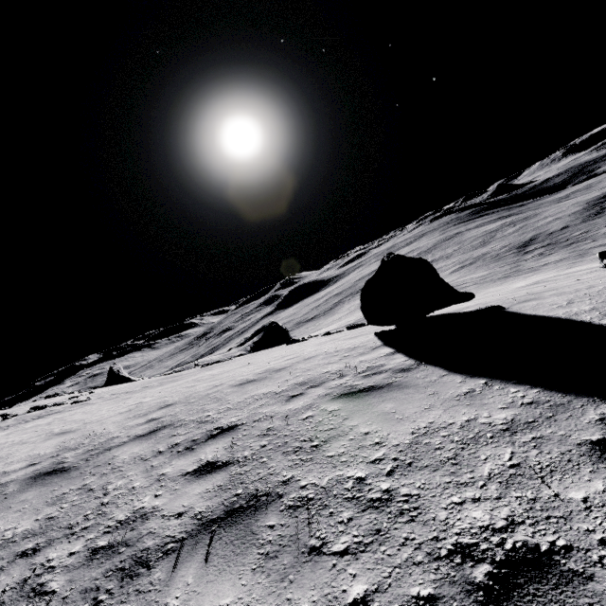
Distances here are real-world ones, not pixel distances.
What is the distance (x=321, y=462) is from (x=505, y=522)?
67.2 inches

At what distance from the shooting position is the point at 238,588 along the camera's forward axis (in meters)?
2.08

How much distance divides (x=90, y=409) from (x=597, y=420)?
1624cm

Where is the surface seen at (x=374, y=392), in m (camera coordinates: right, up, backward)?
(1.07, -1.34, -4.54)

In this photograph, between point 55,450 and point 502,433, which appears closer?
point 502,433

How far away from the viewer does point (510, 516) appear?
1956 millimetres

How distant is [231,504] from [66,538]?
2.00m

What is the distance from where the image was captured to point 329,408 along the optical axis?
4.47 m

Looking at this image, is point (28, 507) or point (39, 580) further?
point (28, 507)

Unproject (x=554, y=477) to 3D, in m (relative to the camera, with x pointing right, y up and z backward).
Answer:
(1.77, -1.23, -2.13)

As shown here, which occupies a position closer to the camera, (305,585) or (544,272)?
(305,585)

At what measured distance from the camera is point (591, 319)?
4742mm

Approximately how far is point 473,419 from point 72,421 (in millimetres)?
12913

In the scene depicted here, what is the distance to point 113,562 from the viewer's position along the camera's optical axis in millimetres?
2715

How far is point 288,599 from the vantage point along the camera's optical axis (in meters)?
1.89

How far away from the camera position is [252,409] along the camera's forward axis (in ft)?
18.2

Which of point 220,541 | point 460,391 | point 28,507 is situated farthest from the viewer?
point 28,507

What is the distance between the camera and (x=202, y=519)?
9.57 ft

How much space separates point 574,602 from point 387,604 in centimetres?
89

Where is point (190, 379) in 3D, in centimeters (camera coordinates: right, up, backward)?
(-483, -328, -1304)

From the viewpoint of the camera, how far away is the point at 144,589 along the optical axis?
232 centimetres

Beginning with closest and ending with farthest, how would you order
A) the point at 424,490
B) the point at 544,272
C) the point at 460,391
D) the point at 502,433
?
the point at 424,490 → the point at 502,433 → the point at 460,391 → the point at 544,272

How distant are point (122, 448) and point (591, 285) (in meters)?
11.5
